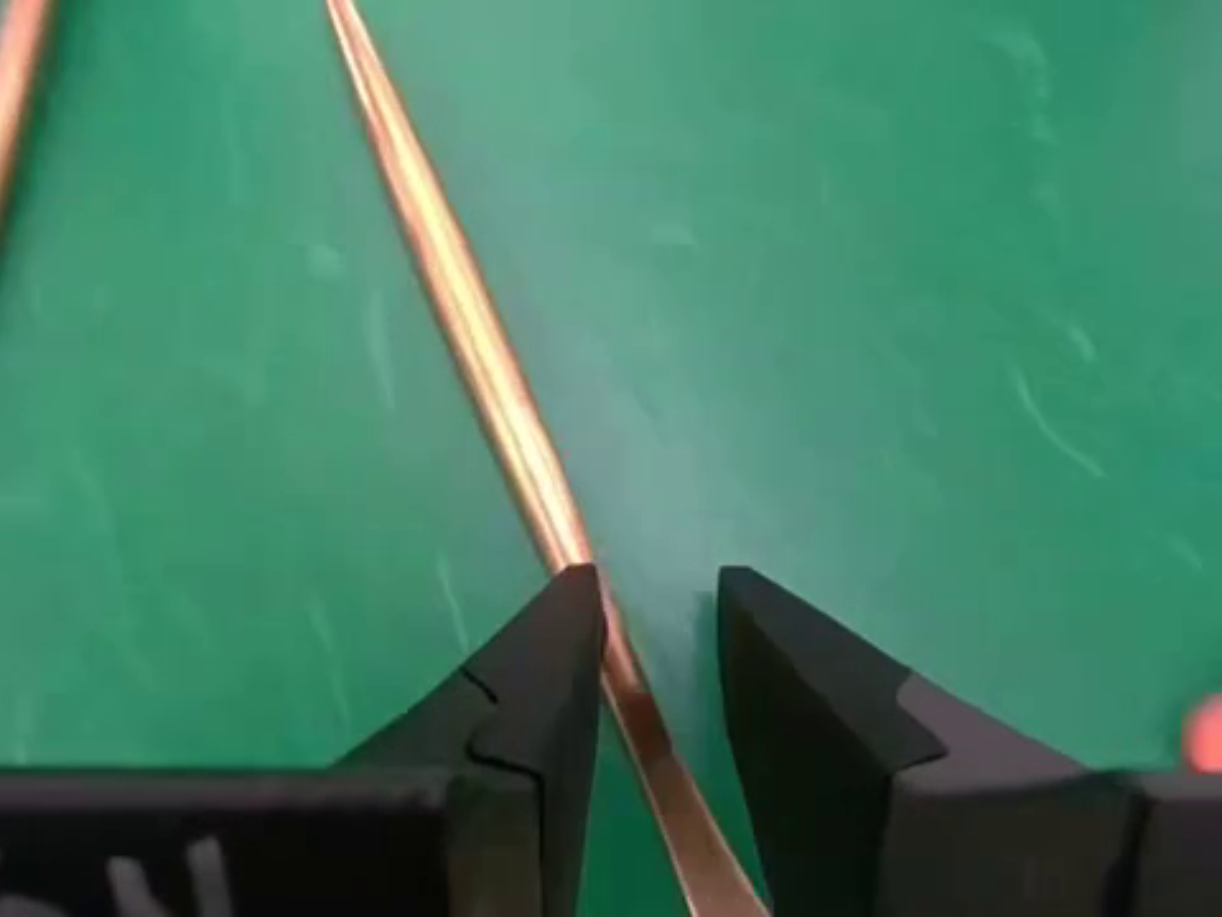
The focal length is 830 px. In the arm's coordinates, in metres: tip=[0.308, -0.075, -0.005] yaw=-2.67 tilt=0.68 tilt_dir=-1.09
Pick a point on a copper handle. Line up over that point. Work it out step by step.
Copper handle: at (617, 668)
Where the gripper would land: (663, 602)
Offset right in the picture ≈ -0.007 m
Offset up in the picture ≈ -0.009 m
Picture right, in the arm's axes = (cos(yaw), sin(yaw)) = (cos(-2.67), sin(-2.67)) = (-0.891, -0.454)
Picture up, in the arm's axes = (-sin(yaw), cos(yaw)) = (0.454, -0.891)
Move = offset right * picture right + offset up * picture up = -0.007 * (-0.891, -0.454) + (-0.009) * (0.454, -0.891) = (0.002, 0.011) m
Goal = tip + move = (0.308, -0.075) + (0.002, 0.011) = (0.310, -0.064) m
Distance to move = sqrt(0.002^2 + 0.011^2) = 0.011 m
Lined up already (within 0.02 m)? 0.011 < 0.02, so yes
